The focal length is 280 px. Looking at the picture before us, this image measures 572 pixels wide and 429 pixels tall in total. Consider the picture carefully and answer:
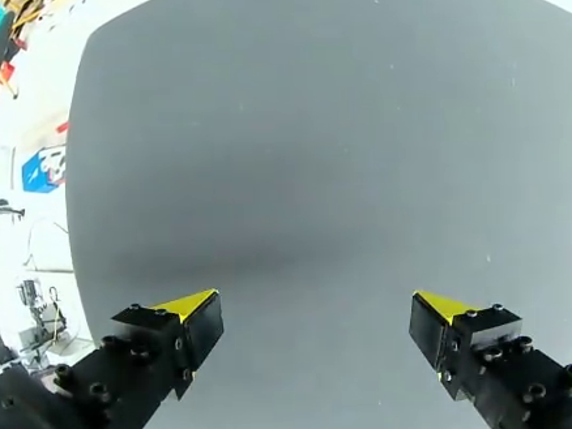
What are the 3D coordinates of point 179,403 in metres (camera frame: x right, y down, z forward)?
(-0.137, 0.231, 0.263)

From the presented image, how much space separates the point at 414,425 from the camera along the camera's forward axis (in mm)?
237

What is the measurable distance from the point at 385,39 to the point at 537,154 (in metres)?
0.23

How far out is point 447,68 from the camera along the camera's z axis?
0.775 feet

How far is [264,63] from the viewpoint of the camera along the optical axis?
0.25 meters

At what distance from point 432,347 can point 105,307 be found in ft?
1.11

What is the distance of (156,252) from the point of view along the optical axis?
0.861 ft

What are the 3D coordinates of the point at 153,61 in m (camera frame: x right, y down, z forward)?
(-0.164, -0.177, 0.266)

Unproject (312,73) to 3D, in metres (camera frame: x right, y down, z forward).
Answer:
(0.024, -0.140, 0.249)

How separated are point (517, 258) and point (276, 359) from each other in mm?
286

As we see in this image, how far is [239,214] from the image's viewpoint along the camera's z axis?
0.26 m

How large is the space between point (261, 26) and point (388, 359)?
15.00 inches

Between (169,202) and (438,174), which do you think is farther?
(169,202)

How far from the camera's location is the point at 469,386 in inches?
2.17

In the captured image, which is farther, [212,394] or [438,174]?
[212,394]

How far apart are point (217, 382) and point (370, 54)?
0.39 meters

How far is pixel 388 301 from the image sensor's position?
0.24 meters

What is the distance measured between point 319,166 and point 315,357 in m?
0.19

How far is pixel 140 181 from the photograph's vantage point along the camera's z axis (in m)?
0.27

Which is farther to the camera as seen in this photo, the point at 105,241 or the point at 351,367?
the point at 105,241

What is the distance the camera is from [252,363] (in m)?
0.25
